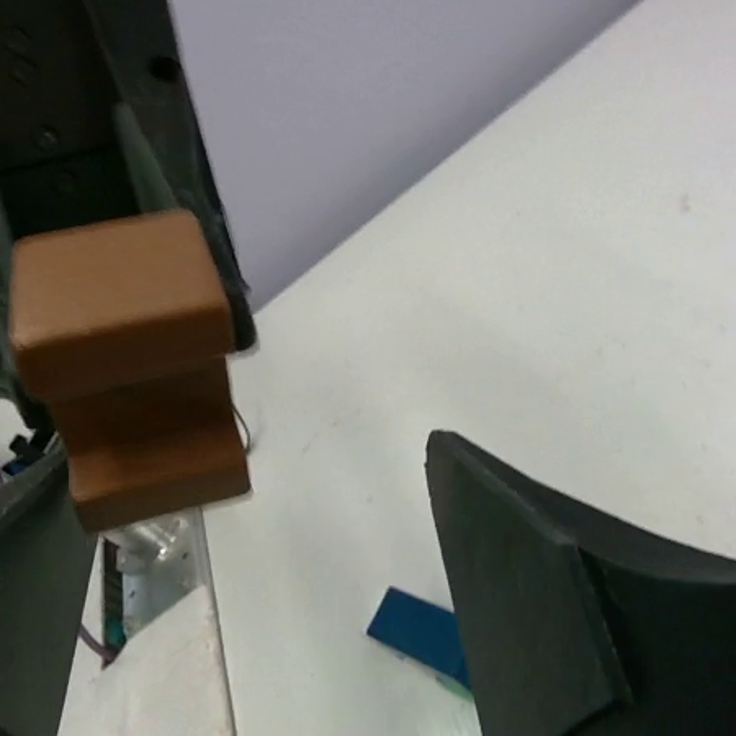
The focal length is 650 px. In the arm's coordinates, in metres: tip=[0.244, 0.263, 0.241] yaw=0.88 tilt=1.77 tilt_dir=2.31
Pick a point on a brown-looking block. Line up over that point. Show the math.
Brown-looking block: at (121, 318)
Spot straight below the gripper: below the image
Gap right in the image ≈ 0.013 m
Gap up in the image ≈ -0.031 m (measured parallel to the ground, though from here the point appears above the landing spot)
Image right, in the arm's axes = (cos(yaw), sin(yaw)) = (cos(0.88), sin(0.88)) = (0.637, 0.771)
Image up, in the arm's axes = (-sin(yaw), cos(yaw)) = (-0.771, 0.637)
Move = gap right * image right + gap up * image up = 0.013 * (0.637, 0.771) + (-0.031) * (-0.771, 0.637) = (0.032, -0.010) m
Target = tip + move = (0.244, 0.263) + (0.032, -0.010) = (0.276, 0.253) m
Distance to move = sqrt(0.032^2 + (-0.010)^2) = 0.034 m
Lined up before the move (within 0.02 m)? 0.034 >= 0.02, so no
